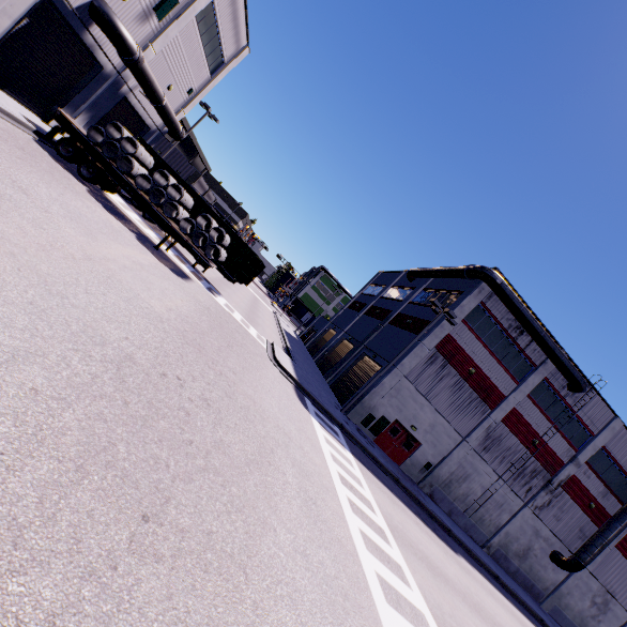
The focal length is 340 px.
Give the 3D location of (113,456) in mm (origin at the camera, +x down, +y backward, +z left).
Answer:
(1823, -4261, 2546)

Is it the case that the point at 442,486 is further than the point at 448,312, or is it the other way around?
the point at 442,486

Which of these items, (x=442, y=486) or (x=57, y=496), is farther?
(x=442, y=486)

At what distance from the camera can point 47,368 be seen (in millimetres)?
4522

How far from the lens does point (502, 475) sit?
87.1 feet

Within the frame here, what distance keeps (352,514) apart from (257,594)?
612 cm

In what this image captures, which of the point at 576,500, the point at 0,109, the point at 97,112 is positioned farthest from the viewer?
the point at 576,500

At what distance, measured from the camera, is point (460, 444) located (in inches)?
1016

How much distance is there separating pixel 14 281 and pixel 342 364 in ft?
92.8

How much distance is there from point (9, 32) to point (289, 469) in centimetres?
2003

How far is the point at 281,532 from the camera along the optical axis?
605 cm

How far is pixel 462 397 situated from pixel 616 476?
51.7ft

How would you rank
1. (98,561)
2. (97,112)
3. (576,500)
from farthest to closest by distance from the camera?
(576,500)
(97,112)
(98,561)

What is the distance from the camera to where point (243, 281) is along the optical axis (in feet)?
71.4

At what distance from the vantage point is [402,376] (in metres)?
24.5

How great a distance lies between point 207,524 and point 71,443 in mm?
2100

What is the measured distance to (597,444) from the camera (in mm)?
27585

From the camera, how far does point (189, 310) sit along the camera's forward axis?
42.9 feet

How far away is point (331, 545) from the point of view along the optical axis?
284 inches

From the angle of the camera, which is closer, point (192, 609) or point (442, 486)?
point (192, 609)

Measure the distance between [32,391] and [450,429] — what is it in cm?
2683

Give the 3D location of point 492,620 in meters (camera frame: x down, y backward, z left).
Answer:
(11.88, -13.31, -6.92)

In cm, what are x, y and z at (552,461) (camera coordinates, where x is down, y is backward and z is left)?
(1172, -2741, -1881)
